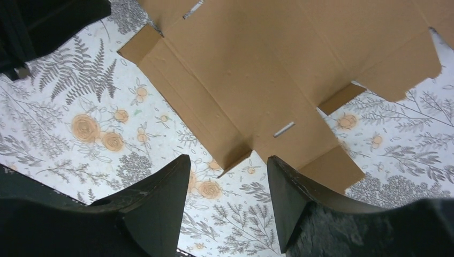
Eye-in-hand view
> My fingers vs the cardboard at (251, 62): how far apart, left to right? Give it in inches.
right by 1.0 in
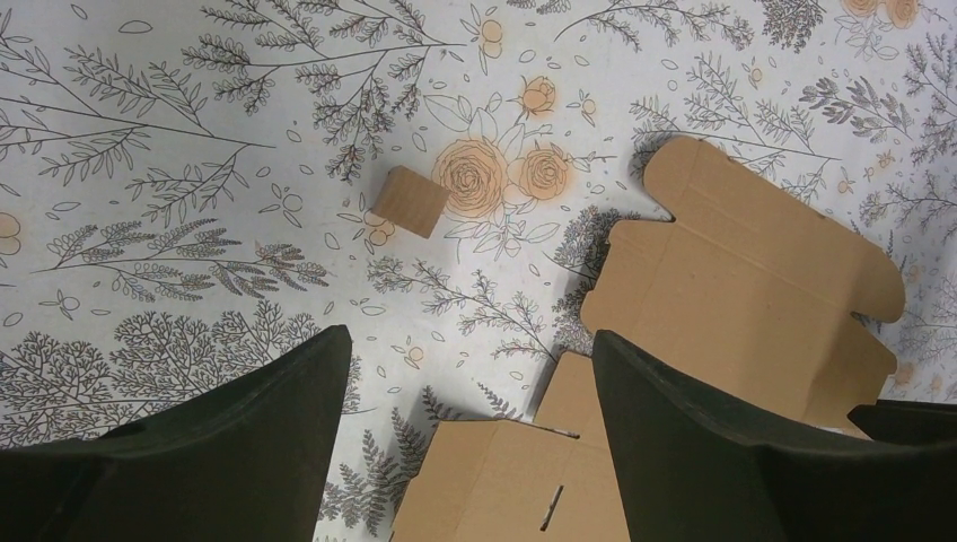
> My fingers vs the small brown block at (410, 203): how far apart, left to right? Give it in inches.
left by 1.1 in
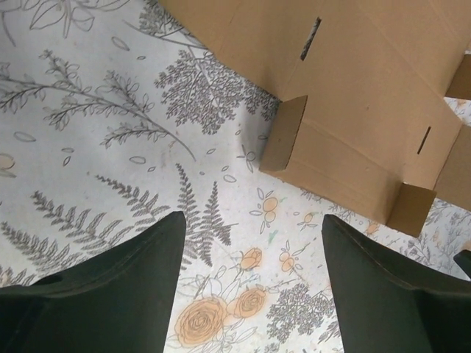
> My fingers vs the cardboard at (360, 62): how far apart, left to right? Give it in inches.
right by 3.1 in
